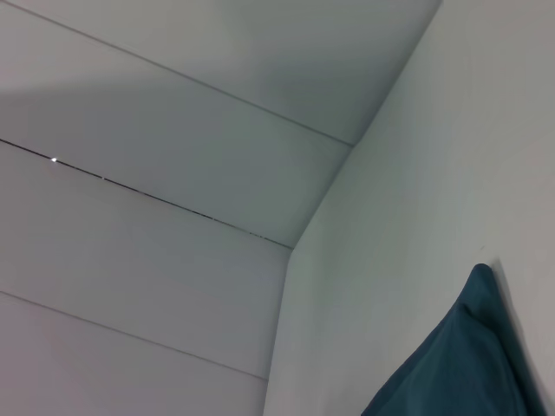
(1) In the actual world, the point at (416, 353) is how far from the point at (141, 74)?
Solution: About 813 millimetres
(2) The point at (416, 353) and the point at (316, 140): which one is nearer to the camera?
Solution: The point at (416, 353)
(3) which one closer to camera, the point at (372, 318) or the point at (35, 244)?
Solution: The point at (372, 318)
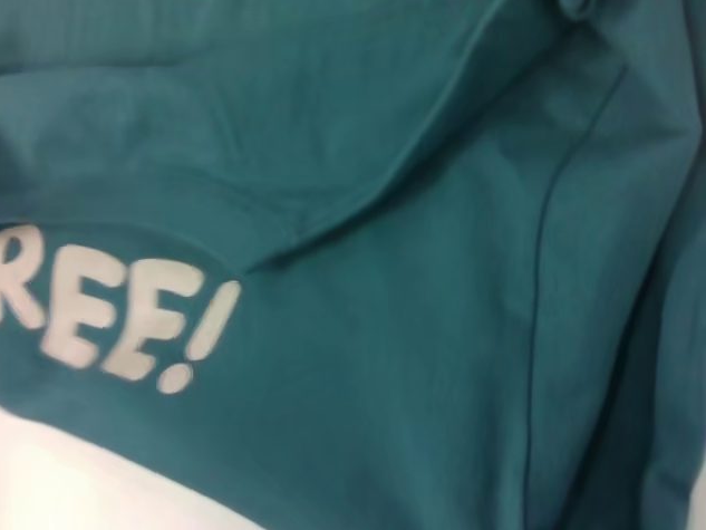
(4) In the actual world, the point at (308, 47) is how far from the point at (338, 29)?
Solution: About 15 millimetres
(5) The point at (292, 25) and the point at (16, 431): which one is nearer to the camera?
Solution: The point at (292, 25)
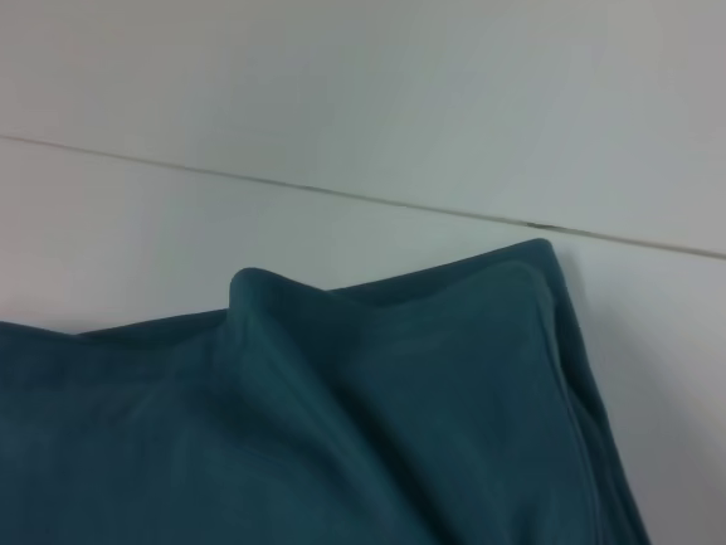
(6) In the actual world, the point at (209, 283) is how far from the point at (199, 218)?
Solution: About 40 millimetres
(7) The point at (539, 540) and the point at (267, 42): which one is nearer to the camera?
Solution: The point at (539, 540)
